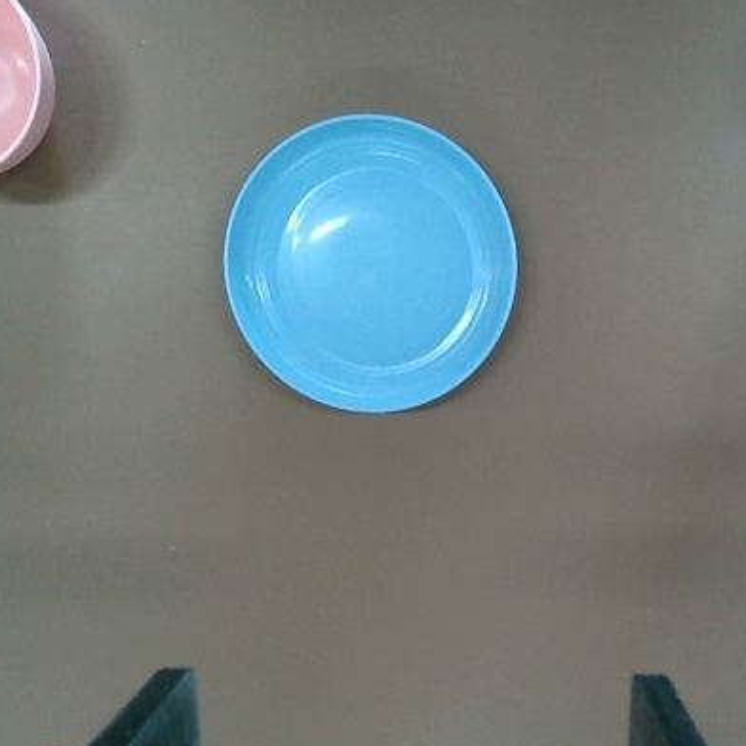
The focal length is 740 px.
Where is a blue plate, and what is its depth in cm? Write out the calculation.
Location: (370, 250)
Edge pixels: (371, 117), (371, 412)
Size in pixels = 412 - 117 = 295 px
Real size ≈ 20.0 cm
Distance = focal length × real size / size in pixels = 740 × 20.0 / 295 = 50.2 cm
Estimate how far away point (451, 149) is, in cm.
48.8
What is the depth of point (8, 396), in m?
0.535
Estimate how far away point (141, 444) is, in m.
0.542
